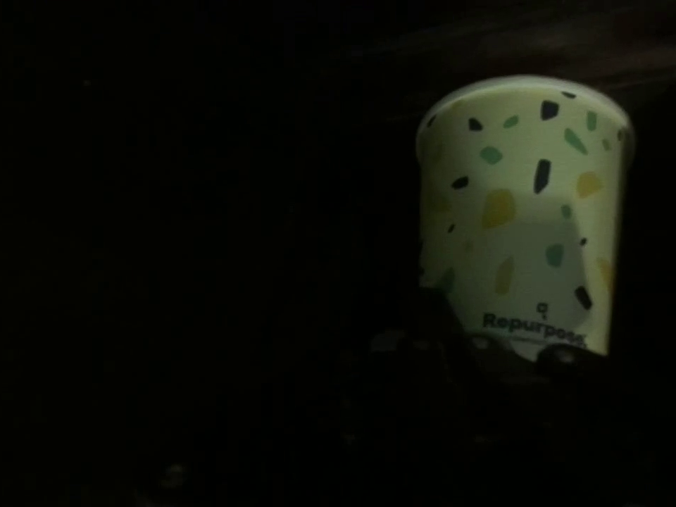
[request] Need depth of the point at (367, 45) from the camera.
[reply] 208mm
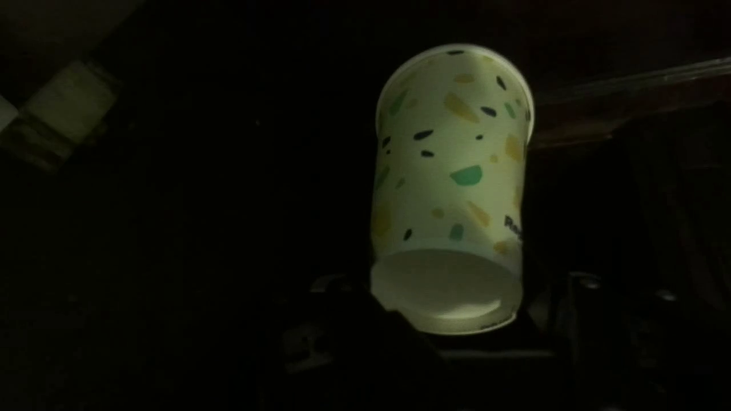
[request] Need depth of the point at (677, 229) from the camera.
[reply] 191mm
